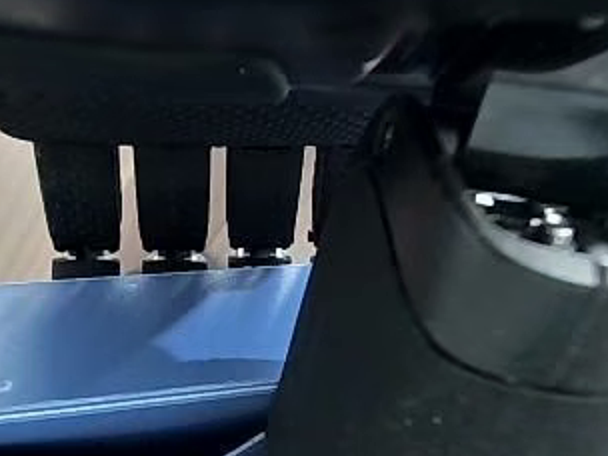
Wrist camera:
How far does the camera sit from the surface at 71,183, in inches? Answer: approx. 5.2 in
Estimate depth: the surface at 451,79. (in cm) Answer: approx. 6.5 cm
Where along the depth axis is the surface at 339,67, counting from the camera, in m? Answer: approx. 0.068 m
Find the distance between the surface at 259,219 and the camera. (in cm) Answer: approx. 14.4 cm
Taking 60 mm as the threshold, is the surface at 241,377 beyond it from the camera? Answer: yes
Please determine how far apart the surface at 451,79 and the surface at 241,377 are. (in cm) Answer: approx. 6.5 cm
